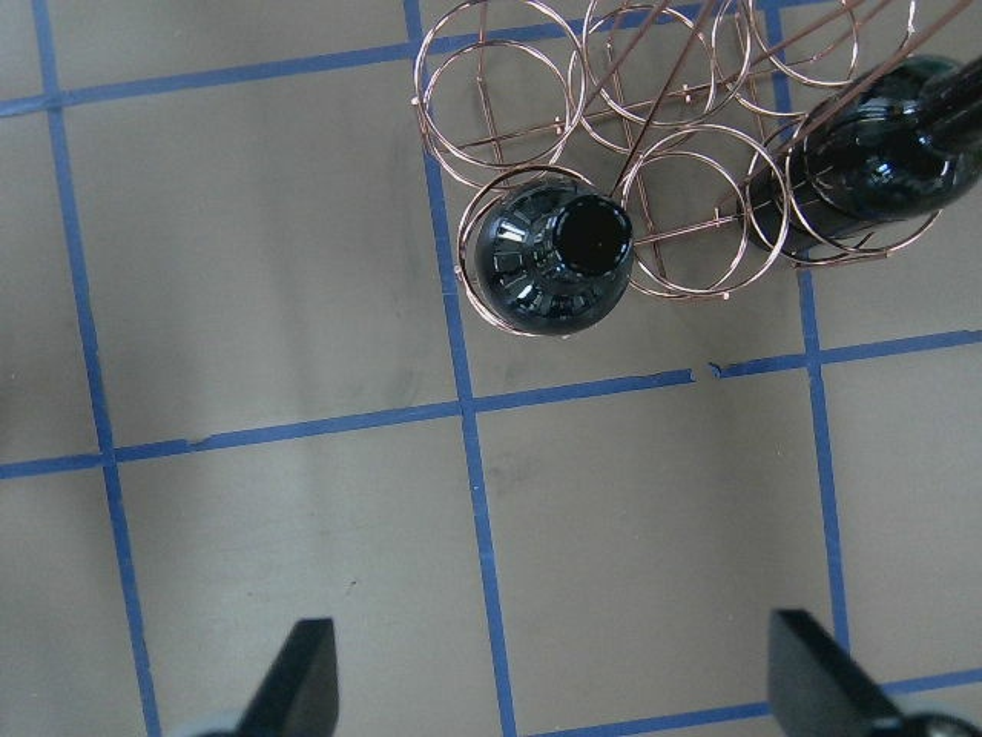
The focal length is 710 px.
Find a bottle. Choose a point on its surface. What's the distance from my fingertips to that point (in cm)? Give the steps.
Where the fingertips would meet: pixel (548, 631), depth ≈ 16.0 cm
Bottle: pixel (554, 260), depth ≈ 22.9 cm
Forward = object depth − fingertip depth = 22.9 − 16.0 = 6.9 cm
Right of the fingertips ≈ 0.7 cm
Down from the fingertips ≈ -9.4 cm
Straight-line distance = √(forward² + right² + down²) = √(6.9² + 0.7² + (-9.4)²) = 11.7 cm
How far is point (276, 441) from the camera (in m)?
0.48
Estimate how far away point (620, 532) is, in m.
0.49
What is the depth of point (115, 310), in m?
0.47
